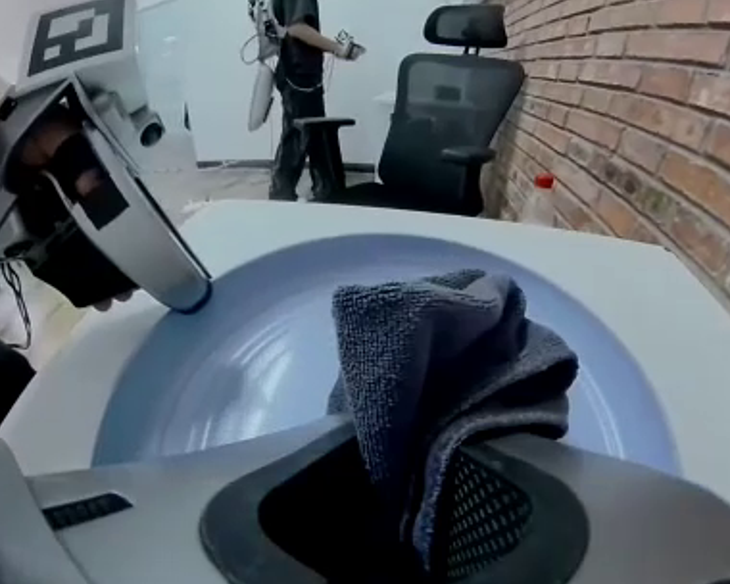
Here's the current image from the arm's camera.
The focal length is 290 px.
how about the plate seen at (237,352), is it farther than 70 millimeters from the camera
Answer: yes
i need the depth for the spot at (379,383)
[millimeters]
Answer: 77 millimeters
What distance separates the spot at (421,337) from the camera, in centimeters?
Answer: 8.0 centimeters
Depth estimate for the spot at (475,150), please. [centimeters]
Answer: 63.7 centimeters
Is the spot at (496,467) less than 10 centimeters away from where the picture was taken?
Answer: yes
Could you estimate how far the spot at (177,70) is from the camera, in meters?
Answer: 2.085 meters
